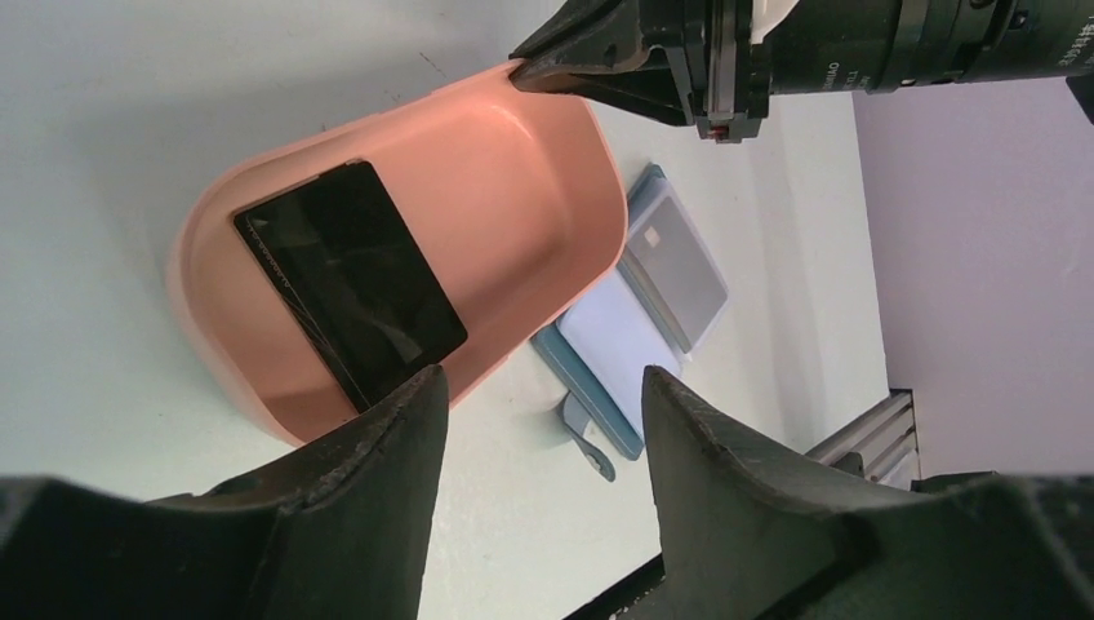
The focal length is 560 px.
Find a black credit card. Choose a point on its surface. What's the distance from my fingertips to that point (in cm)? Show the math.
Where the fingertips would meet: at (543, 378), depth: about 14.9 cm
Black credit card: at (324, 233), depth: about 20.7 cm
Ahead = object depth - fingertip depth = 20.7 - 14.9 = 5.8 cm
Right of the fingertips: about -8.3 cm
Down from the fingertips: about -4.7 cm
Total distance = sqrt(ahead^2 + right^2 + down^2) = sqrt(5.8^2 + (-8.3)^2 + (-4.7)^2) = 11.2 cm
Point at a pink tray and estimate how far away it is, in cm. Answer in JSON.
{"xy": [488, 155], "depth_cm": 26.7}
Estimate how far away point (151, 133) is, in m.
0.178
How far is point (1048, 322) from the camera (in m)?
0.595
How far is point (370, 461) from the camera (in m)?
0.086
